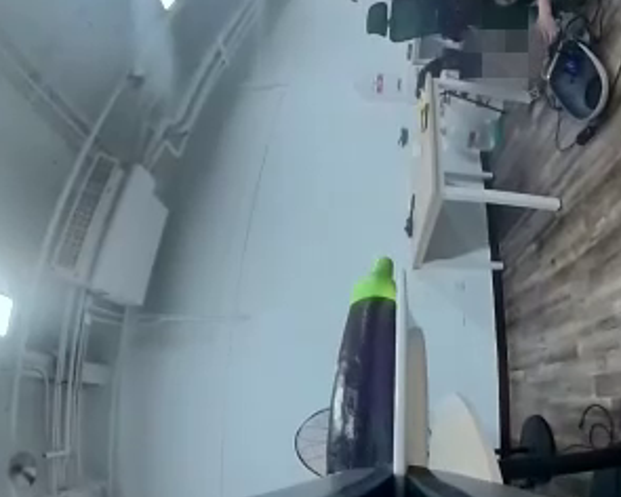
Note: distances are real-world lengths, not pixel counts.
What's the as-the-crow-flies distance from the spot at pixel (529, 247) to the spot at pixel (497, 180)?
Around 0.93 m.

i need the depth for the spot at pixel (361, 173)
2.98 m.

I want to know how far the spot at pixel (497, 180) is from the camera.
Looks like 2.51 m.

How far away does the spot at pixel (529, 247) sit from the point where this was shot?
1.82 m, roughly.

